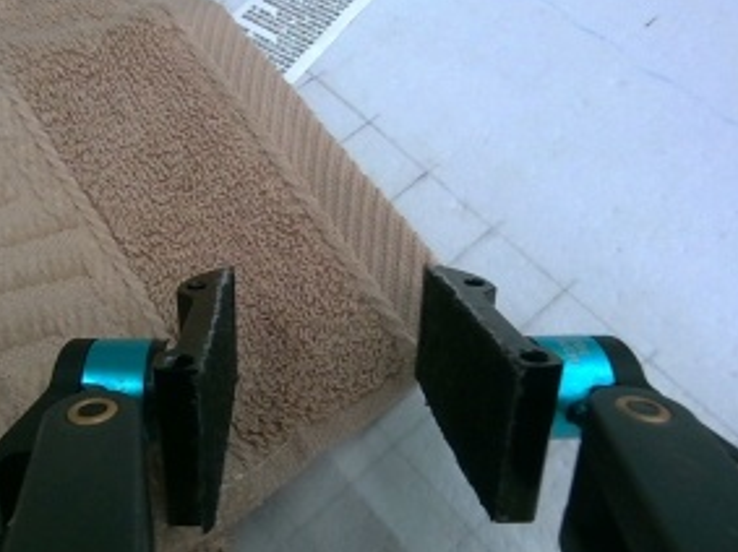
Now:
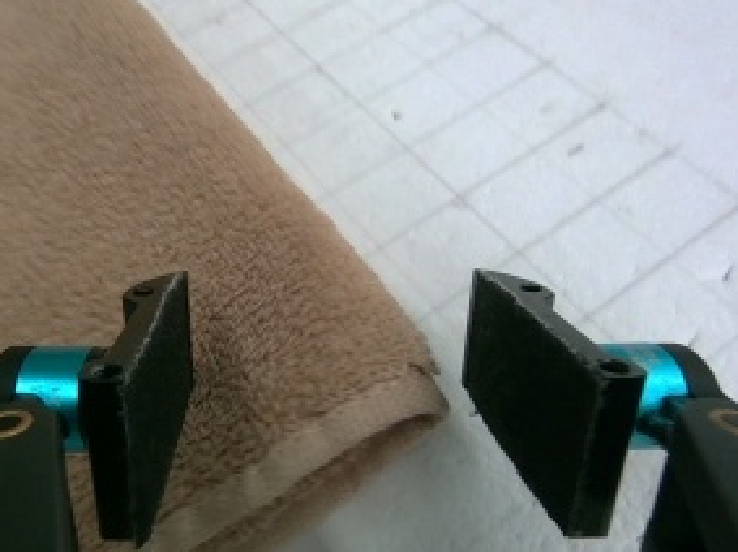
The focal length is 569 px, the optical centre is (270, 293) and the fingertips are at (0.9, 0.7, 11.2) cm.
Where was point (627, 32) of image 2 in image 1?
[456, 78]
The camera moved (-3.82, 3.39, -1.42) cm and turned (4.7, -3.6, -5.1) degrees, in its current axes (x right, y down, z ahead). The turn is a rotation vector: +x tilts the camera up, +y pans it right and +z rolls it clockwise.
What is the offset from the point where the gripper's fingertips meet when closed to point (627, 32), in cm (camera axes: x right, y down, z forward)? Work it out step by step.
Match in image 1: (456, 78)
Lens distortion: small
Corrected for the turn = (456, 78) rotated by (-4.7, 3.6, 5.1) degrees = (507, 144)
Disparity in x = 507 − 627 = -120 px
Pixels from centre = 507 − 270 = 237 px
Depth = (focal length × move right − pixels from centre × move ahead) / disparity = (569 × (-3.82) − 237 × (-1.42)) / (-120) = (-2173.58 − (-336.54)) / (-120) = -1837.04 / (-120) = 15.3 cm
Right of the camera = (x − centre x) × depth / focal length = (627 − 270) × 15.3 / 569 = 9.6 cm
Down from the camera = (y − centre y) × depth / focal length = (32 − 293) × 15.3 / 569 = -7.0 cm
From the fingertips = (right, down, depth) − fingertips = (9.6, -7.0, 15.3) − (0.9, 0.7, 11.2) = (8.7, -7.7, 4.1) cm
Would closing now pinch that exact spot? no
